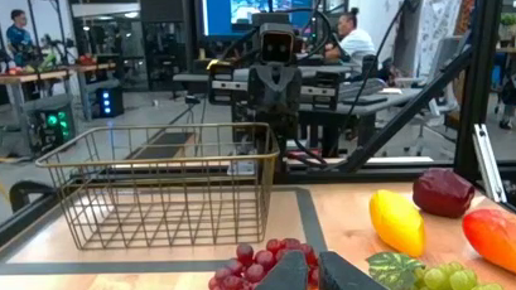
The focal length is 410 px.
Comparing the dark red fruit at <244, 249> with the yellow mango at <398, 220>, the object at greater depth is the yellow mango.
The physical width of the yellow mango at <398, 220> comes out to 0.057 m.
